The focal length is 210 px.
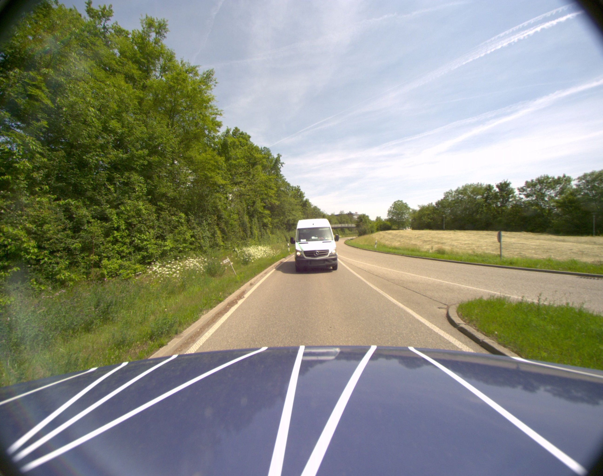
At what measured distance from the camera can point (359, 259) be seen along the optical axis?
15166 mm

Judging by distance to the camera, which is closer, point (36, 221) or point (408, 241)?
point (36, 221)

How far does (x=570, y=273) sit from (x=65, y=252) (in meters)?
17.4

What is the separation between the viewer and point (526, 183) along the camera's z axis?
3957 centimetres

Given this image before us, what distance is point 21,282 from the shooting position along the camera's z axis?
18.0ft

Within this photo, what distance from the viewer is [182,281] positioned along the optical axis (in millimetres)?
7730

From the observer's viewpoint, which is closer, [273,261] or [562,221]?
[273,261]

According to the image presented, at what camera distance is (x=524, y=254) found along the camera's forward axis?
12608 millimetres

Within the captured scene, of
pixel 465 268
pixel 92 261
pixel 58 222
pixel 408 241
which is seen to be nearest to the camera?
pixel 58 222

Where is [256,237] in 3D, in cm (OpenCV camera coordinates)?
(-503, -32, 2281)

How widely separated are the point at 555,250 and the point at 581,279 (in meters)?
8.77

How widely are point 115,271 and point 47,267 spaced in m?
1.56

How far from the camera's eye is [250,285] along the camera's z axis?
755 cm

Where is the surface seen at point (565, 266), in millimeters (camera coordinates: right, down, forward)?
(10903, 1066, 8793)

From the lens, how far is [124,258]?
8206 millimetres

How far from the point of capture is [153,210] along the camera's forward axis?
958 centimetres

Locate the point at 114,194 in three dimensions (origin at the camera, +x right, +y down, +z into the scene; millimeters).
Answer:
(-6967, -1693, 7853)

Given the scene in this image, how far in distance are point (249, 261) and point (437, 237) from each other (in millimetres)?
23716

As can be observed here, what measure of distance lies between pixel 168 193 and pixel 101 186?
337cm

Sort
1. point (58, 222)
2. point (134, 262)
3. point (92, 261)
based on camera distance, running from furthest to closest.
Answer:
1. point (134, 262)
2. point (92, 261)
3. point (58, 222)

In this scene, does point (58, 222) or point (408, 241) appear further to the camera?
point (408, 241)

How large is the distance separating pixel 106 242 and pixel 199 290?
386 cm

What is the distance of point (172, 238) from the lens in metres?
11.0
